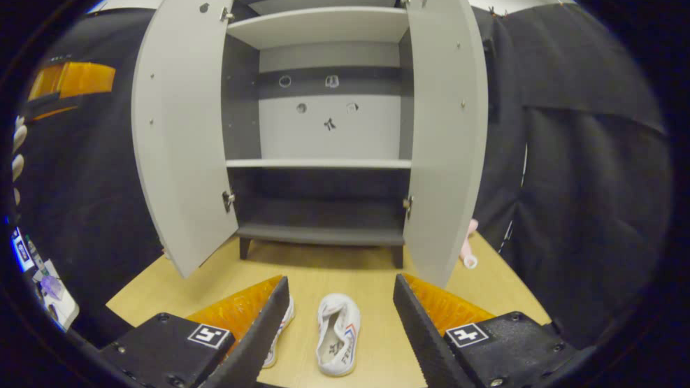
Input: distance camera the shoe cabinet at <321, 162>
(in centimetres) Leave out the unit.
Output: 50.3
Input: Identify whichever of the point at <233, 112> and the point at <186, 201> lies farther from the camera.
Output: point at <233, 112>
Input: How far into the scene is the point at <368, 149>, counting from the camera (centimetres)? Leave out the unit.
Output: 76.1
Input: Depth estimate for the point at <441, 338>, please. (in centimetres) Leave out the unit.
Output: 6.8
Input: Looking at this photo, what's the depth of the point at <313, 298> (centimetres)? Leave out the unit.
Output: 47.6
Input: I'd like the distance from the camera to the point at <217, 98>. (in centimetres) Leave out the unit.
Output: 43.5
Input: Estimate how far the shoe cabinet at <321, 162> lies from the point at <217, 98> in the physical scene. (in centimetres) Leave out the unit.
Output: 32.3
Input: Is the separation between the point at <489, 250> and the camera under 45 centimeters?
Output: no
